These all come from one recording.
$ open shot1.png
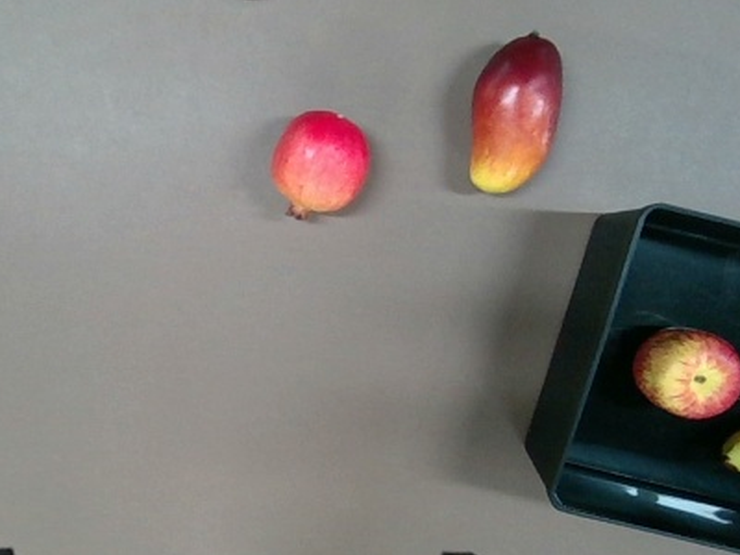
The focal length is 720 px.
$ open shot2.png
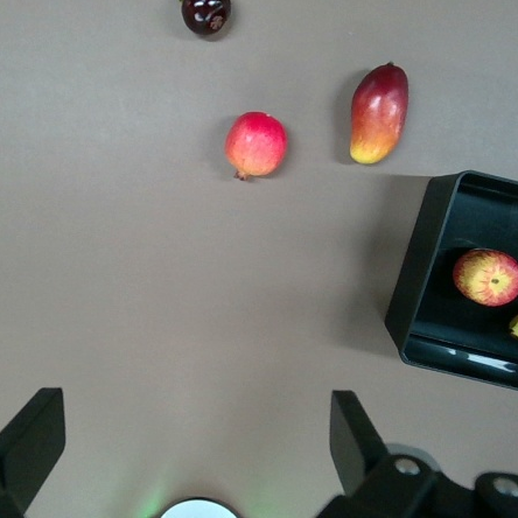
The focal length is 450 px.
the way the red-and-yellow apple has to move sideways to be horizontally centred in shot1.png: left.
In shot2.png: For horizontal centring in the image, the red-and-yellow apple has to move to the left.
